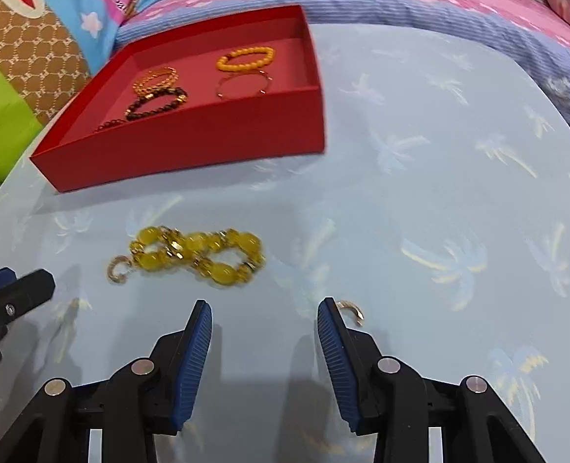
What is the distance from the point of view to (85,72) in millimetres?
385

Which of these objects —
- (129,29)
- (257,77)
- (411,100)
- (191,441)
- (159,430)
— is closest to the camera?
(159,430)

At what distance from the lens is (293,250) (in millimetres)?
162

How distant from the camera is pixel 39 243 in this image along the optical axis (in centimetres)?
19.4

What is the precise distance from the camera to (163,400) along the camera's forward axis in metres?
0.066

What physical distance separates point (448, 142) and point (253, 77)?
195 millimetres

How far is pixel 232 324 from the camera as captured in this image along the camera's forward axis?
0.143m

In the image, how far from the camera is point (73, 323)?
5.97 inches

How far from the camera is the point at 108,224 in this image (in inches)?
7.61

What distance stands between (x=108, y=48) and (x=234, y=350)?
0.590m

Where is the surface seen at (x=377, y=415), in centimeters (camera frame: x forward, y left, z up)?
(6.5, -2.4, -4.6)

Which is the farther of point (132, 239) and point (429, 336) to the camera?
point (132, 239)

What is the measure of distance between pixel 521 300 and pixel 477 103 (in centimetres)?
18.5

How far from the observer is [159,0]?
1.808 ft

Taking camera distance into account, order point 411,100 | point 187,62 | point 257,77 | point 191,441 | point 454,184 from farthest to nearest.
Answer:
point 187,62, point 257,77, point 411,100, point 454,184, point 191,441

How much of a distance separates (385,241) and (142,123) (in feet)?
0.532

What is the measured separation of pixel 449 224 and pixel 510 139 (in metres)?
0.120

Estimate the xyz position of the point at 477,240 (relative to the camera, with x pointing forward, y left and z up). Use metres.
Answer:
(0.149, -0.110, -0.005)

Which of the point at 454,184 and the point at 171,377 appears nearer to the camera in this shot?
the point at 171,377

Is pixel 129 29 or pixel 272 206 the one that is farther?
pixel 129 29

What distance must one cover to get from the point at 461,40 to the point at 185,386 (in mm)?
482

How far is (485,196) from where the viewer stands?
0.165 m

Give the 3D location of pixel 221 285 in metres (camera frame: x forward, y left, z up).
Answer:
(0.156, 0.033, -0.028)
